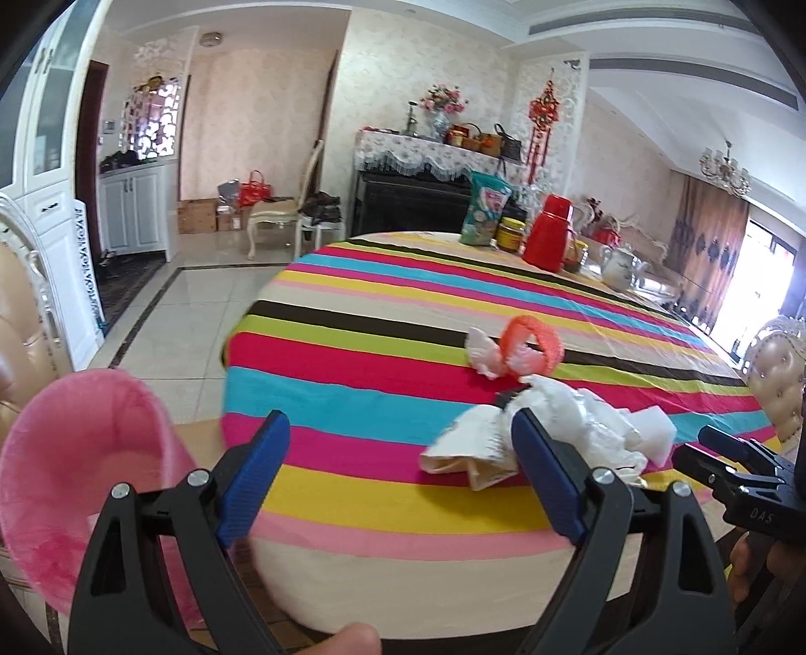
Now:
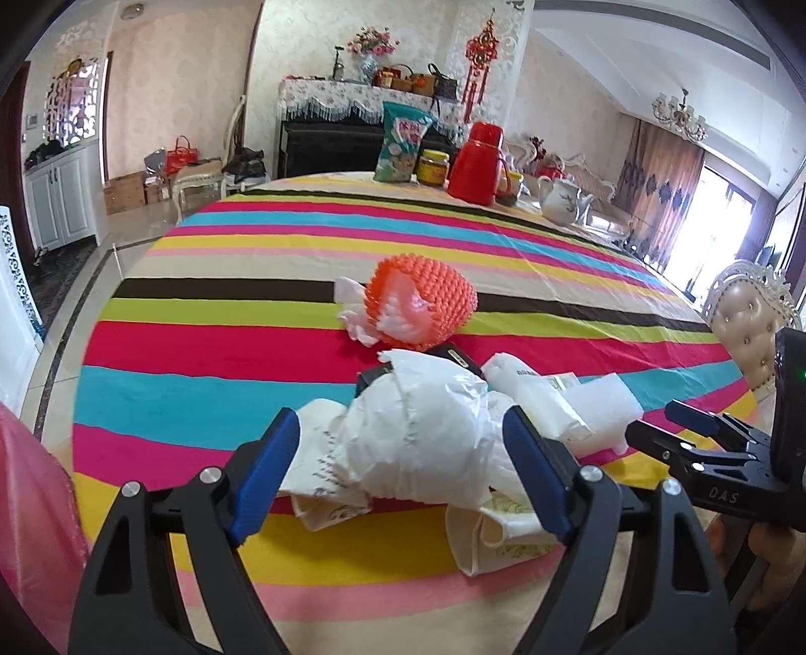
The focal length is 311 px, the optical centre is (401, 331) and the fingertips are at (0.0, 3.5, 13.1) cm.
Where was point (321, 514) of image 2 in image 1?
[484, 477]
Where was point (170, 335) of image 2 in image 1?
[325, 354]
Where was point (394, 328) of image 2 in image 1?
[519, 365]
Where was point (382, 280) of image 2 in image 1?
[511, 332]
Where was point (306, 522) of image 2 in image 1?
[474, 482]
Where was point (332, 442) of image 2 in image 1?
[496, 429]
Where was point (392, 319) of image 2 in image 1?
[518, 359]
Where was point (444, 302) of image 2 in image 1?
[551, 351]
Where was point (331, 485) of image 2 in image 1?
[498, 454]
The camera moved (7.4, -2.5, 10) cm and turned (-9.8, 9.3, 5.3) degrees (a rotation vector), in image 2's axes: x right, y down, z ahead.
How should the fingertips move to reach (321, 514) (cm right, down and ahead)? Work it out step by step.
Match in image 1: (484, 477)
Lens distortion: too large to triangulate
Depth: about 13.1 cm
Right of the camera: about -4.0 cm
Down from the camera: about 9.1 cm
Offset = (right, down, depth) - fingertips = (-4.0, 9.1, 13.1) - (0.0, 3.5, 13.1) = (-4.0, 5.6, 0.0) cm
Between the fingers? no
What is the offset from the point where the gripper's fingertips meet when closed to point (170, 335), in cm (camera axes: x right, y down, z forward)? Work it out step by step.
Match in image 1: (325, 354)
Lens distortion: too large to triangulate
Depth: about 23.5 cm
Right of the camera: about -22.0 cm
Down from the camera: about 0.4 cm
Offset = (right, down, depth) - fingertips = (-22.0, 0.4, 23.5) - (0.0, 3.5, 13.1) = (-22.0, -3.1, 10.4) cm
Between the fingers? no
